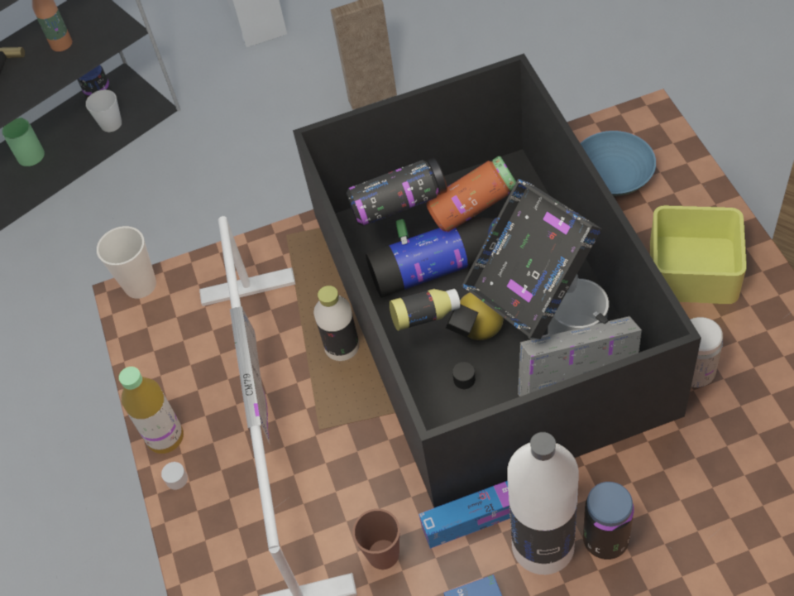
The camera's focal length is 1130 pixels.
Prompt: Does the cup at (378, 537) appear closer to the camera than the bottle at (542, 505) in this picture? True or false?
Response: False.

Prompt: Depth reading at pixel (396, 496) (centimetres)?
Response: The camera is 167 cm from pixel (396, 496).

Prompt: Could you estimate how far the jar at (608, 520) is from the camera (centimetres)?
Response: The camera is 148 cm from the jar at (608, 520).

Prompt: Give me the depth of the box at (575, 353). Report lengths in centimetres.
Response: Roughly 163 cm.

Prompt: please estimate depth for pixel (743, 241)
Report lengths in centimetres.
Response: Maybe 177 cm.

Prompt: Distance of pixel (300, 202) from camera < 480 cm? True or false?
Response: True.

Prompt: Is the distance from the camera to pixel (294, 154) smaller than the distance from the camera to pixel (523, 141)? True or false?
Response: False.

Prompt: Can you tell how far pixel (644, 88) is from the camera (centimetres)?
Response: 319 cm.

